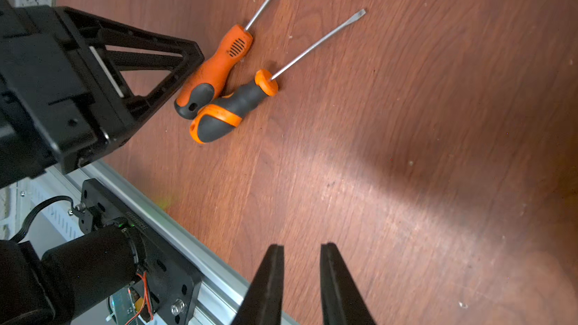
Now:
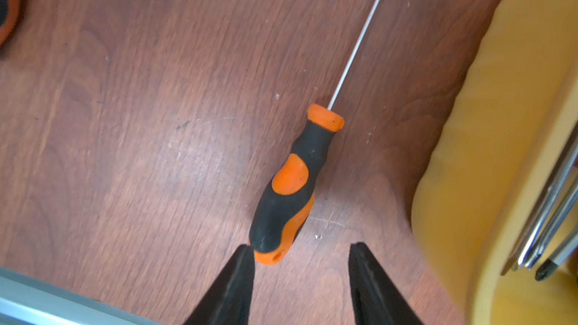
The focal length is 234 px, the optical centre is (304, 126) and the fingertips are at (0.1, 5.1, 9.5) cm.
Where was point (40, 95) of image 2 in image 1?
[247, 160]
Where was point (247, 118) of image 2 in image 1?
[383, 181]
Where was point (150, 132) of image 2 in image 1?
[309, 187]
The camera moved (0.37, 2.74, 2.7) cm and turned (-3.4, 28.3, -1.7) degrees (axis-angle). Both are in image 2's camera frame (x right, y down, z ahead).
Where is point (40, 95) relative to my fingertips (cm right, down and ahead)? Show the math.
Match in image 1: (247, 160)
Lens distortion: small, but non-square pixels can throw off triangulation
Estimated depth: about 11.6 cm
Right of the camera = (x - centre x) * depth / focal length = (40 - 304) * 11.6 / 234 = -13.1 cm
Down from the camera = (y - centre y) * depth / focal length = (95 - 126) * 11.6 / 234 = -1.5 cm
From the fingertips = (right, down, depth) - fingertips = (-13.1, -1.5, 11.6) - (0.1, 5.1, 9.5) = (-13.2, -6.6, 2.1) cm
Would closing now pinch that exact spot? no
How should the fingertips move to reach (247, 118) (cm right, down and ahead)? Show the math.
Match in image 1: (383, 181)
Lens distortion: small, but non-square pixels can throw off triangulation
Estimated depth: about 12.7 cm
Right of the camera = (x - centre x) * depth / focal length = (247 - 304) * 12.7 / 234 = -3.1 cm
Down from the camera = (y - centre y) * depth / focal length = (118 - 126) * 12.7 / 234 = -0.4 cm
From the fingertips = (right, down, depth) - fingertips = (-3.1, -0.4, 12.7) - (0.1, 5.1, 9.5) = (-3.2, -5.5, 3.2) cm
Would closing now pinch that exact spot? no
